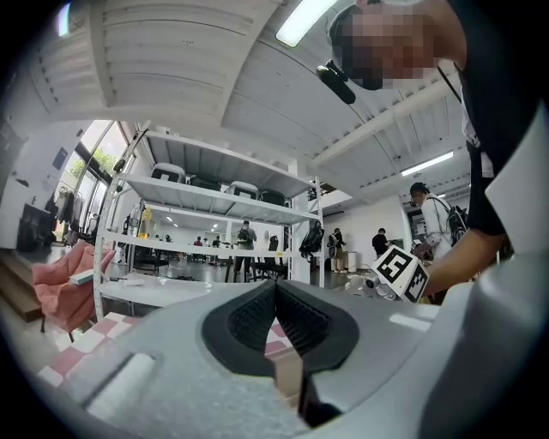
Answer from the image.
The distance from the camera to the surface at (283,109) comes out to one hundred sixty-two centimetres.
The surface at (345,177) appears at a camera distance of three hundred twenty-six centimetres.
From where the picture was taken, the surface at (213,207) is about one hundred thirty-one centimetres away.
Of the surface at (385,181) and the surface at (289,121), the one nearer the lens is the surface at (289,121).
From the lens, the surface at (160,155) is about one hundred three centimetres away.
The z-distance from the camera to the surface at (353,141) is one hundred eighty-six centimetres.
